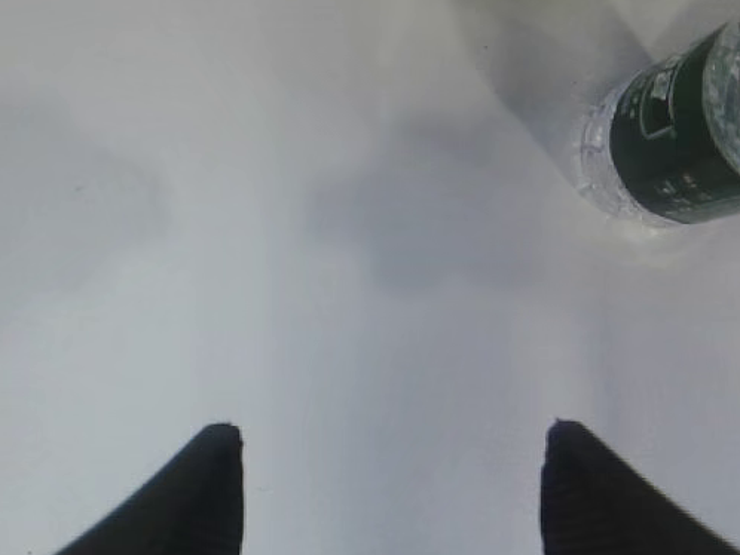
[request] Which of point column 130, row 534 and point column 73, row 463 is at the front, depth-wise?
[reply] Point column 130, row 534.
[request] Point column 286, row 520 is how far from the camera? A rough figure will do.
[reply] 10 in.
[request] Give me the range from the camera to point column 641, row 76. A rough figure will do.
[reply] 10 in.
